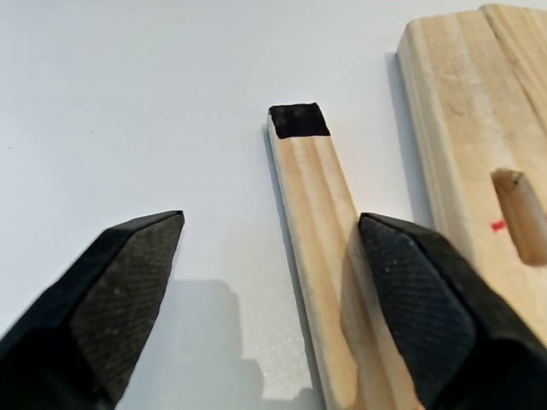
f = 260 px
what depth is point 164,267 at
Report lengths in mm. 82
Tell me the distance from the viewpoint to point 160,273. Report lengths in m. 0.080
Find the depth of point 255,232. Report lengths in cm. 10.5
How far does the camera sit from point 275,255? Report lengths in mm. 103
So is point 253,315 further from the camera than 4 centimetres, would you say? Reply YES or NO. YES
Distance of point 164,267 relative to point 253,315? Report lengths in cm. 3.6
